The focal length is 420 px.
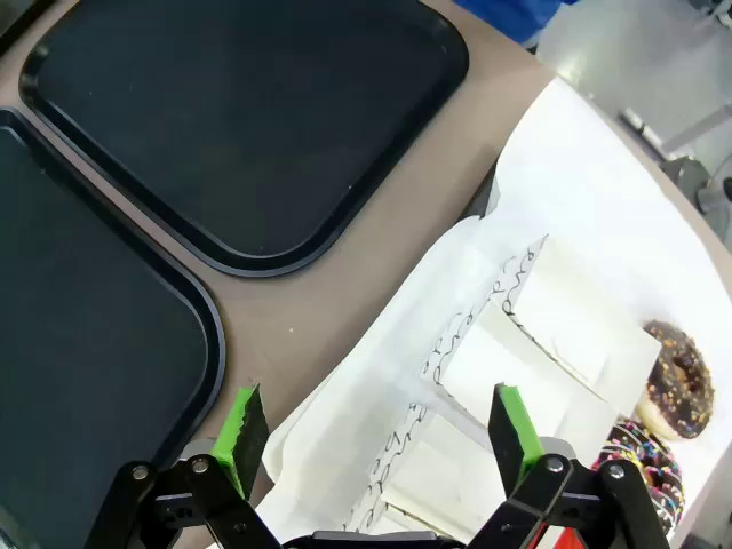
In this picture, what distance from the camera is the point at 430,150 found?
269 millimetres

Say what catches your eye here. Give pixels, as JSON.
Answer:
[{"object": "sprinkled donut", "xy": [646, 463]}, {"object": "chocolate donut", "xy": [677, 392]}]

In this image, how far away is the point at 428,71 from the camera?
27.7 cm

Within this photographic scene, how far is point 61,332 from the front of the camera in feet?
0.830

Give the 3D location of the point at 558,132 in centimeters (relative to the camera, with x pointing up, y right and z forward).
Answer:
(11.2, 14.3, 26.3)

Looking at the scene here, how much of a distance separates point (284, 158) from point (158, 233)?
10.1 centimetres

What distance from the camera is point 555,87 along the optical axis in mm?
270

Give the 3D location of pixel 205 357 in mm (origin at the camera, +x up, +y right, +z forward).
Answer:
(-44, -97, 248)

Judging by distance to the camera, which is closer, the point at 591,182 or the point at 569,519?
the point at 569,519

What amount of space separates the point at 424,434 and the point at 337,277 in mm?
108

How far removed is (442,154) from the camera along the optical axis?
0.268 m

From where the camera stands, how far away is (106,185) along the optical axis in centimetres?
26.8

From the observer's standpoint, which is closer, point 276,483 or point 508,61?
point 276,483

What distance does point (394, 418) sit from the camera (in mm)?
237

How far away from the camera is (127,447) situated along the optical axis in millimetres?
240

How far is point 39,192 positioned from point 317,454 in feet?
0.996

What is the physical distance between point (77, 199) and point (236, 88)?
0.151 metres
